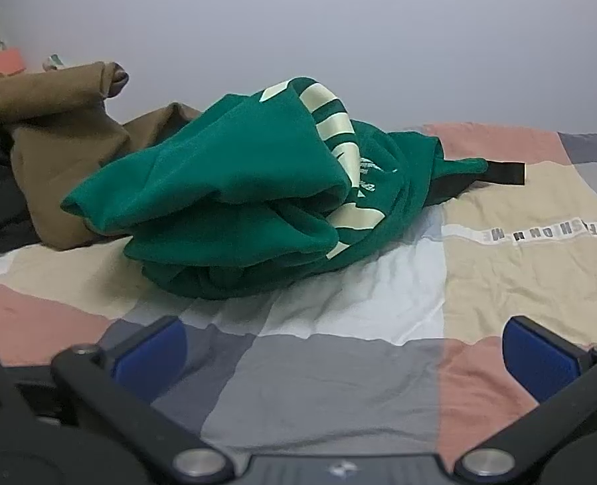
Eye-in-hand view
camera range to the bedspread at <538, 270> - 48cm
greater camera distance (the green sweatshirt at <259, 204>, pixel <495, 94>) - pixel <495, 94>
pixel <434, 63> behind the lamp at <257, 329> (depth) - not in the image
